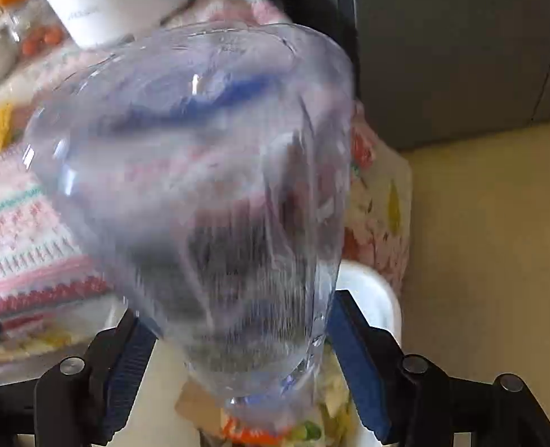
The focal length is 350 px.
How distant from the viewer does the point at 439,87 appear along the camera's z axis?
46.5 cm

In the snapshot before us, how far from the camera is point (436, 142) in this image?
608 millimetres

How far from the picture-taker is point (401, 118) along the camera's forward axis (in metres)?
0.512

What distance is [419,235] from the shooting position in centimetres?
52.1

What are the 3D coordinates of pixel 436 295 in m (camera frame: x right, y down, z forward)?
(0.241, 0.108, 0.470)

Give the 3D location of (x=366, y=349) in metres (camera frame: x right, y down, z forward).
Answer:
(0.025, 0.034, 0.087)

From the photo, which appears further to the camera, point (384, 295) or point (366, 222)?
point (366, 222)

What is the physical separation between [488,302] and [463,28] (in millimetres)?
398

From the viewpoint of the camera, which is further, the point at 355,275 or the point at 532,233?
the point at 532,233

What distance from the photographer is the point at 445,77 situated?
17.70 inches

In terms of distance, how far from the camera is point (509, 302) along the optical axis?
44.3 centimetres

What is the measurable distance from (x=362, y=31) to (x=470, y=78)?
8.68 inches

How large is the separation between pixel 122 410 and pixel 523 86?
706 mm

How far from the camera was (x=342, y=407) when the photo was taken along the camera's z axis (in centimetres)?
31.6

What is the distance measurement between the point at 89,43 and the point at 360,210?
43.3 cm

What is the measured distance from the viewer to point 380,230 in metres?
0.330

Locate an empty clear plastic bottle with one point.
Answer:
(208, 196)

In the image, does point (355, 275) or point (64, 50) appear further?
point (64, 50)
